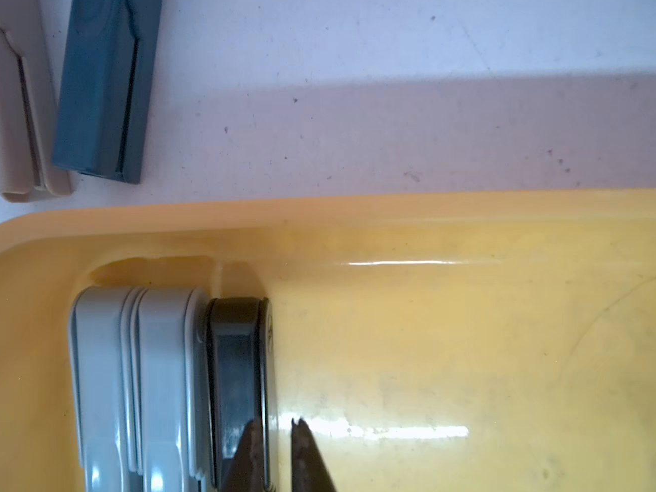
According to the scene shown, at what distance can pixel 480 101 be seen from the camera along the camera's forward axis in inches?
6.57

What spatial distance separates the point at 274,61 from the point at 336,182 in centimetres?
6.0

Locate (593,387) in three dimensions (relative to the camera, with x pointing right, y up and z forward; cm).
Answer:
(12.4, -6.3, 18.4)

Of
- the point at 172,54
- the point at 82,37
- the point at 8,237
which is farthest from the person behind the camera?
the point at 172,54

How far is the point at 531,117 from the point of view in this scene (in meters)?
0.170

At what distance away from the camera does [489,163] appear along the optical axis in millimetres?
170

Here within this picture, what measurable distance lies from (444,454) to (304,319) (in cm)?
9.5

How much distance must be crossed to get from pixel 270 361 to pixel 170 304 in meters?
0.051

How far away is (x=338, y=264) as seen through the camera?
0.167m

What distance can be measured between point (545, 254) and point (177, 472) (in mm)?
189

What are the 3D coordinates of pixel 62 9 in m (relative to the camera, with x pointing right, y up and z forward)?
(-0.126, 0.106, 0.143)

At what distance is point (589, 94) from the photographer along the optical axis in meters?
0.171

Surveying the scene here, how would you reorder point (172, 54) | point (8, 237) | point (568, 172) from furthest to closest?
point (568, 172), point (172, 54), point (8, 237)

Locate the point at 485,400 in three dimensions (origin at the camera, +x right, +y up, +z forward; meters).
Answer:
(0.075, -0.071, 0.180)

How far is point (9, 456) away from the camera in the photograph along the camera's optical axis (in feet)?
0.363

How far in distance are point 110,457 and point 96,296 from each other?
6.7 cm

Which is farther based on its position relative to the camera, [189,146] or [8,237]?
[189,146]

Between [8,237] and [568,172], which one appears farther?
[568,172]

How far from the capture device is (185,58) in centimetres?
15.1

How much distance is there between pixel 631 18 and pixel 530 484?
0.205 metres

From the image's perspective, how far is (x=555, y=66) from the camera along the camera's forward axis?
0.168 metres

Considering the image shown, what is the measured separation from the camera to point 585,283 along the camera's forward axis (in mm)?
178

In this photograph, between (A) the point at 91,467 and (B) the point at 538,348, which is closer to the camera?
(A) the point at 91,467
